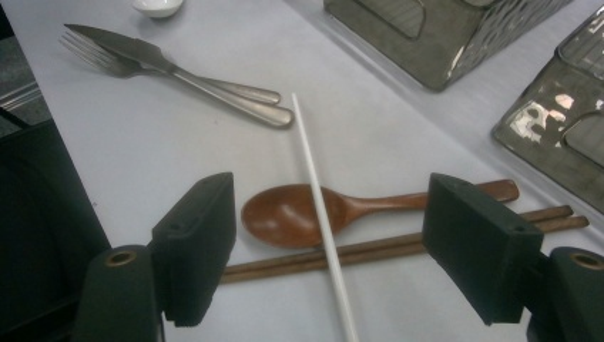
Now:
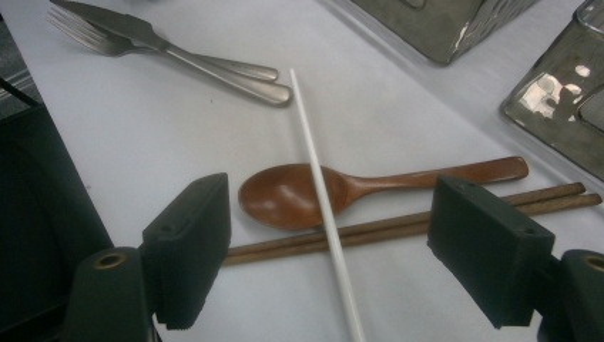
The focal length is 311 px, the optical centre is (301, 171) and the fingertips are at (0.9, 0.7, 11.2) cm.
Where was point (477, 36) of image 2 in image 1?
[469, 64]
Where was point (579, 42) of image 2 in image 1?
[561, 74]
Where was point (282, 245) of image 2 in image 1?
[283, 263]
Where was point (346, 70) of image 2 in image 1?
[346, 94]
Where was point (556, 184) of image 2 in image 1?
[545, 207]
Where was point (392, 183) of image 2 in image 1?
[389, 204]
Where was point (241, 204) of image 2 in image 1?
[244, 223]
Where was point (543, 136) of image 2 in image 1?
[532, 160]
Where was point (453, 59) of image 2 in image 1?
[447, 85]
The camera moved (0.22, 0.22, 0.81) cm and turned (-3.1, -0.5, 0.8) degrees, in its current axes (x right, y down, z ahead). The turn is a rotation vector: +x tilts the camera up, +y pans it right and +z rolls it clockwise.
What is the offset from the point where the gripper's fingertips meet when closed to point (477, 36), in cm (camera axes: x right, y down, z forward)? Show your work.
In image 1: (469, 64)
Lens distortion: small
Without the rotation = (469, 64) rotated by (3.1, 0.5, -0.8) degrees = (474, 42)
Parallax in y = 42 - 36 = 6 px, too small to triangulate
Depth ~ 23.6 cm
Right of the camera ~ 13.5 cm
Down from the camera ~ -10.4 cm
From the fingertips = (right, down, depth) - fingertips = (13.5, -10.4, 23.6) - (0.9, 0.7, 11.2) = (12.6, -11.1, 12.4) cm
Between the fingers? no
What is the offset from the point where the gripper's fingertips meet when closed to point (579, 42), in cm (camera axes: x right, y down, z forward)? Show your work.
In image 1: (561, 74)
Lens distortion: small, but the parallax is too slight for a reliable depth
Depth ~ 16.0 cm
Right of the camera = (x - centre x) * depth / focal length = (579 - 301) * 16.0 / 311 = 14.3 cm
Down from the camera = (y - centre y) * depth / focal length = (42 - 171) * 16.0 / 311 = -6.6 cm
From the fingertips = (right, down, depth) - fingertips = (14.3, -6.6, 16.0) - (0.9, 0.7, 11.2) = (13.4, -7.3, 4.8) cm
Between the fingers? no
